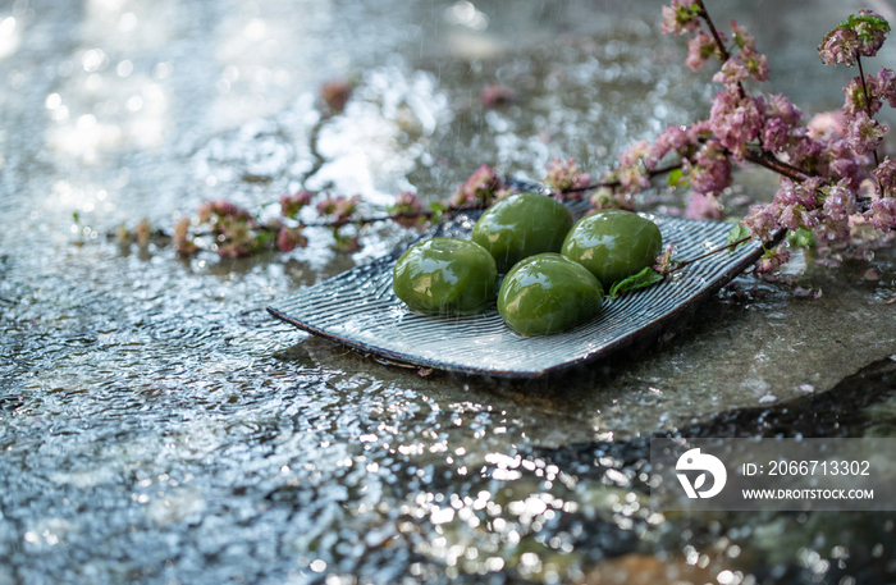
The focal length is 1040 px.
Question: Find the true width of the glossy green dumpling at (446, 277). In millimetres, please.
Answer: 47 mm.

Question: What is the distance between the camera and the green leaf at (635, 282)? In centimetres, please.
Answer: 46.6 cm.

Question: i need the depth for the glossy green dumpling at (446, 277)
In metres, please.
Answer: 0.467 m.

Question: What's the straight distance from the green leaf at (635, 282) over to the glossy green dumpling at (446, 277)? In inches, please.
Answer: 3.3 in.

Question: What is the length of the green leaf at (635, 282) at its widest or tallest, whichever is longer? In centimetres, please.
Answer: 2.6 cm.

